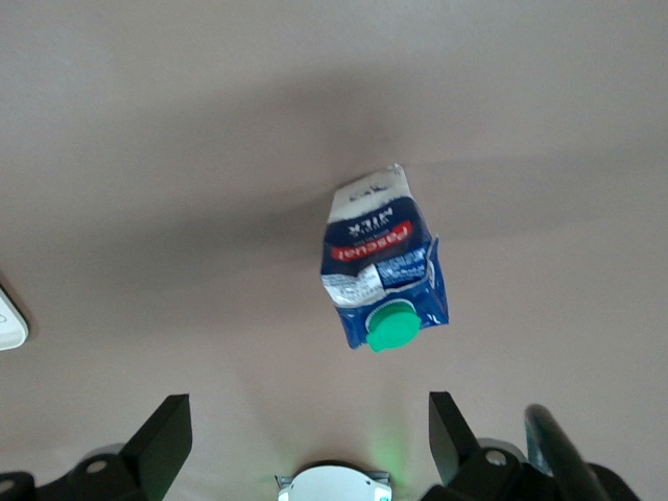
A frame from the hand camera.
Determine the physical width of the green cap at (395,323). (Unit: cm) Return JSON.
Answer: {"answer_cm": 3.3}
